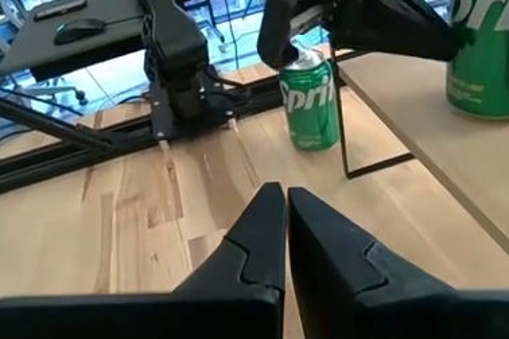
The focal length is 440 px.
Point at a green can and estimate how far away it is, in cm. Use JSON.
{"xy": [306, 80], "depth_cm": 50.6}
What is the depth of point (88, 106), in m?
2.94
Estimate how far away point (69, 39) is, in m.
1.01
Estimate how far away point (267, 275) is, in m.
0.06
